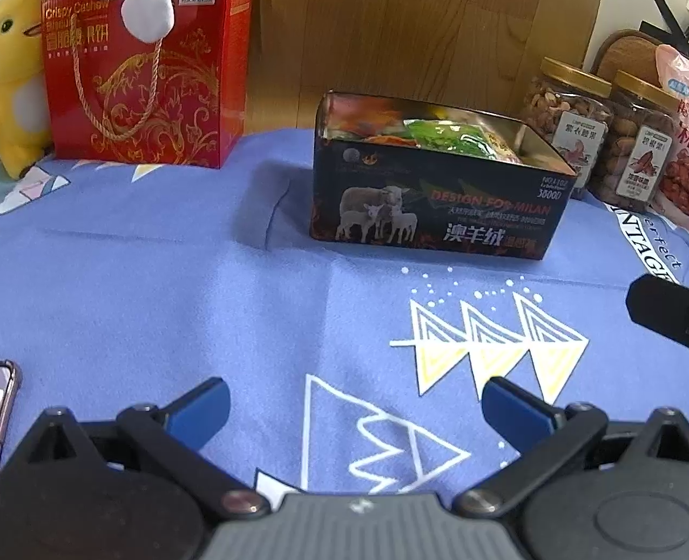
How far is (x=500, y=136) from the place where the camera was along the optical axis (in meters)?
0.370

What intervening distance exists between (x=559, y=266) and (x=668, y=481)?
302 mm

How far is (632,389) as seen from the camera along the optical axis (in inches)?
8.97

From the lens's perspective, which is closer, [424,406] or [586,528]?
[586,528]

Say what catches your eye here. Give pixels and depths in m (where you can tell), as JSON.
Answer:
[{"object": "red gift box", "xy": [146, 73], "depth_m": 0.308}, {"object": "dark tin box", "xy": [438, 219], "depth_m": 0.296}, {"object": "yellow duck plush", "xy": [8, 78]}]

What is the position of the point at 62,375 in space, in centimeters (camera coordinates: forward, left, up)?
(19.7, 17.4, -5.7)

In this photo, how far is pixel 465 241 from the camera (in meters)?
0.311

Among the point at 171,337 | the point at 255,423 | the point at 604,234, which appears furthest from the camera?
the point at 604,234

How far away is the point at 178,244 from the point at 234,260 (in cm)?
4.9

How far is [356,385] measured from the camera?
218mm

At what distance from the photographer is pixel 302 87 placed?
449 millimetres

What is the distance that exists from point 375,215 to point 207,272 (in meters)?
0.127

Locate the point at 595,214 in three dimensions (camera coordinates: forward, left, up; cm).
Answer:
(39.8, -29.1, 7.7)

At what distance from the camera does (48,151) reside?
36.7 cm

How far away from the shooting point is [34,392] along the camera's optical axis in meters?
0.185

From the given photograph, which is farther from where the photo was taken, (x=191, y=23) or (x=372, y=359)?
(x=191, y=23)

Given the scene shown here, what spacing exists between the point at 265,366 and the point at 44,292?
0.183 m

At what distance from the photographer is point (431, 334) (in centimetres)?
25.1
